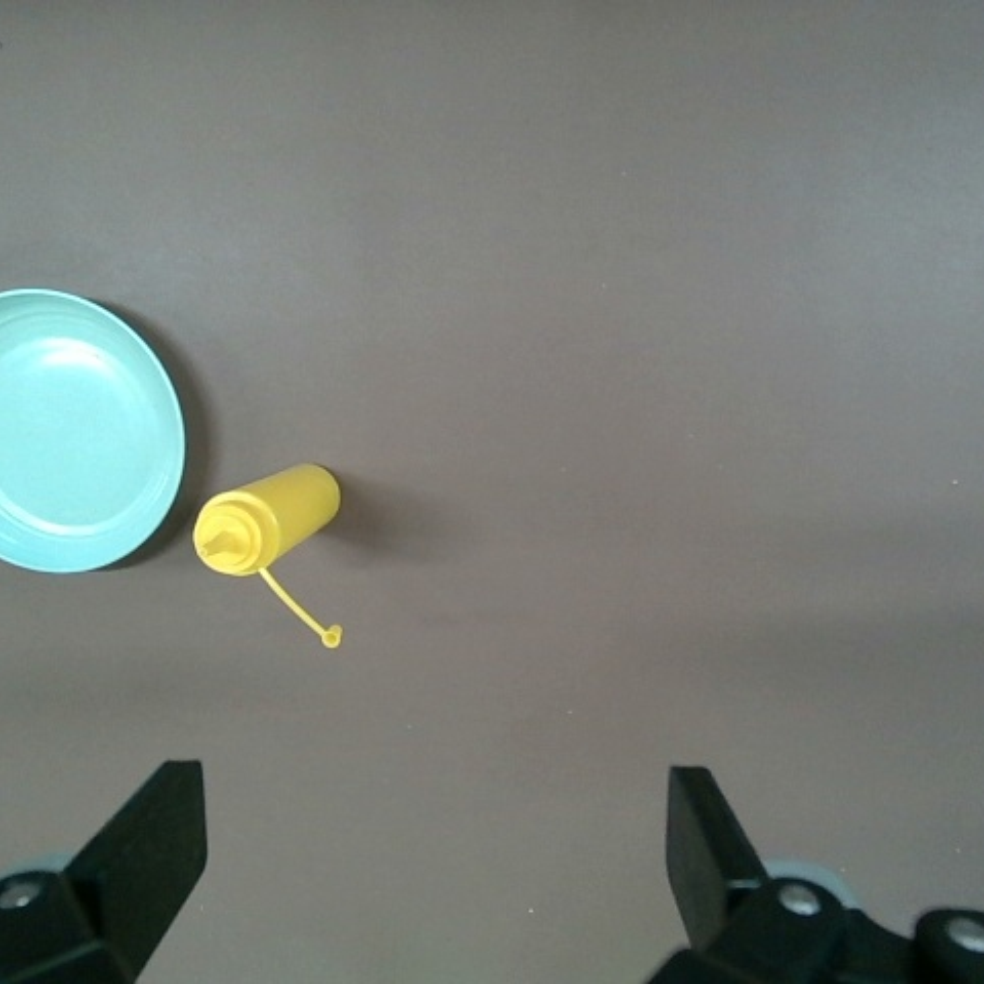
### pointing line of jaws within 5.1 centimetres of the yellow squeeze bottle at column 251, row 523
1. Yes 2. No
2

